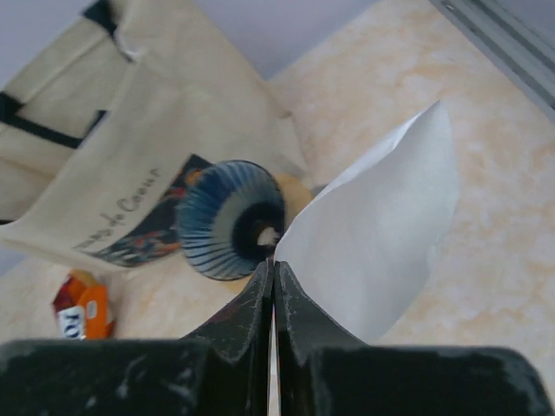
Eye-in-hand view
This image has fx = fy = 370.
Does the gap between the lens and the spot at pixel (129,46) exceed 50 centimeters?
nope
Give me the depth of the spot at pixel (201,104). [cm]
33.6 centimeters
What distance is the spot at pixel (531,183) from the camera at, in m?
0.339 meters
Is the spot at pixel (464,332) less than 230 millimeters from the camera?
nope
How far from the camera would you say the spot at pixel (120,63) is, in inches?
16.6 inches
